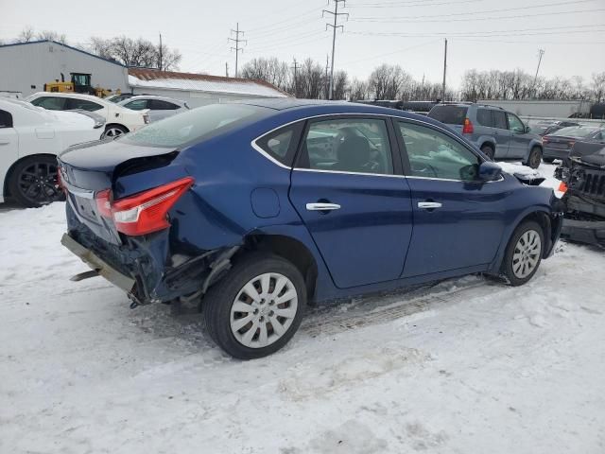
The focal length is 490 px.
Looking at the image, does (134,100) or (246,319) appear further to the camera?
(134,100)

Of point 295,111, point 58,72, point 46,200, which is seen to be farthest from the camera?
point 58,72

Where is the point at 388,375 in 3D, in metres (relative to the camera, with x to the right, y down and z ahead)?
(0.55, 0.95, 3.14)

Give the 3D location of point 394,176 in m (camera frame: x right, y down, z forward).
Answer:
(0.69, -0.38, 3.67)

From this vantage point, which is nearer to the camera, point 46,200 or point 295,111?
point 295,111

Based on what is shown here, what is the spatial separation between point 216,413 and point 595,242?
5327 mm

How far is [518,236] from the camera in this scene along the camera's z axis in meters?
4.65

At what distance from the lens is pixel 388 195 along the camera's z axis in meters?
3.59

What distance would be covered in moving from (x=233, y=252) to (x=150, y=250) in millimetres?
480

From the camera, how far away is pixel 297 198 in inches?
124

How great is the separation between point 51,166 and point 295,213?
539 cm

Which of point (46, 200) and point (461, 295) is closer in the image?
point (461, 295)

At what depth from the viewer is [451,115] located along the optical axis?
13.9 meters

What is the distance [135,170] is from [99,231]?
0.56m

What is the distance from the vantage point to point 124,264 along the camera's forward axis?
10.0 ft

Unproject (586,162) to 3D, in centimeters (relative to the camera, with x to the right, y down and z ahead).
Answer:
(360, -82, 621)

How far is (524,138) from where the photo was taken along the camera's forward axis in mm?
15016

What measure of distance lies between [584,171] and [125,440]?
6095mm

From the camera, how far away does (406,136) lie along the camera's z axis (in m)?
3.83

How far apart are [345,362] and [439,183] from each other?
1.64m

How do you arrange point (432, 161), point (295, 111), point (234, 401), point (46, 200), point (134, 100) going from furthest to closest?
point (134, 100) > point (46, 200) > point (432, 161) > point (295, 111) > point (234, 401)

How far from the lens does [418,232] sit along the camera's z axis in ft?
12.4

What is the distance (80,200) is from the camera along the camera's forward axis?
318 cm
